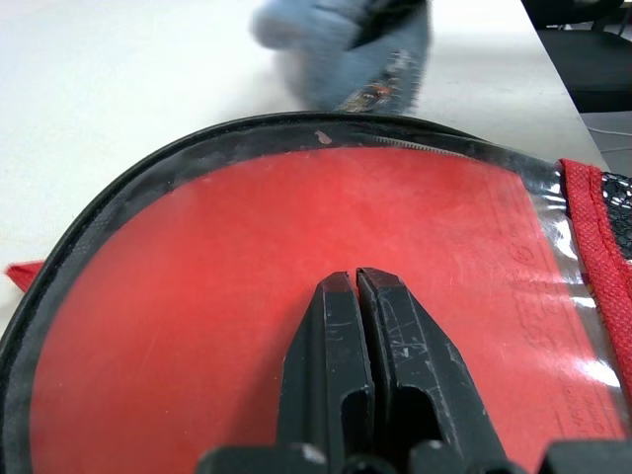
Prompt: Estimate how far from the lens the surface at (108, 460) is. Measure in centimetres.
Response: 8.3 cm

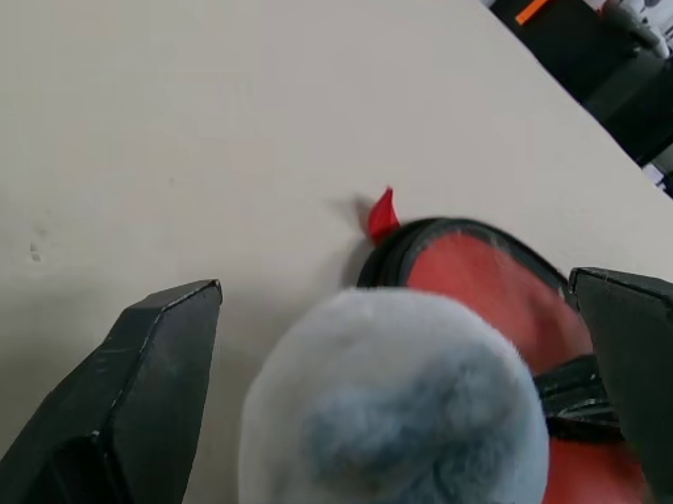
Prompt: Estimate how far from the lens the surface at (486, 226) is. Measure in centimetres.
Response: 28.4 cm

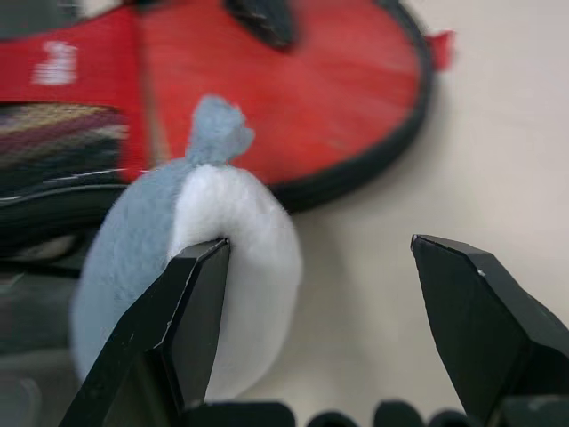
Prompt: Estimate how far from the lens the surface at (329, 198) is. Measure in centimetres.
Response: 15.6 cm

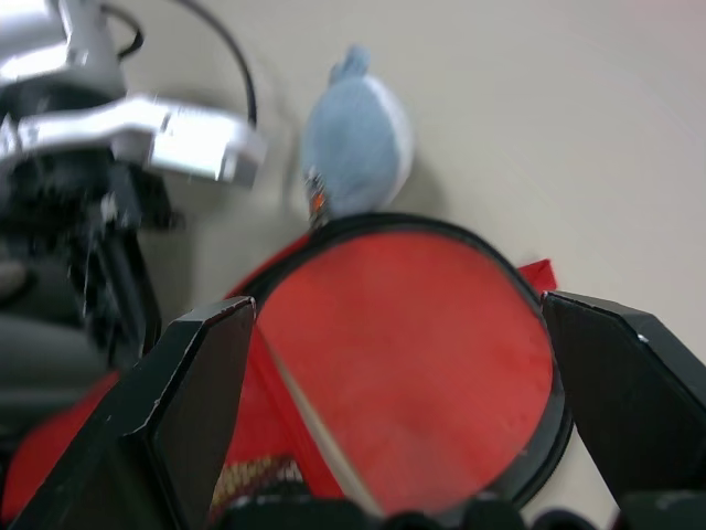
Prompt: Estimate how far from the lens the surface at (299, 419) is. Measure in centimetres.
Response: 21.3 cm

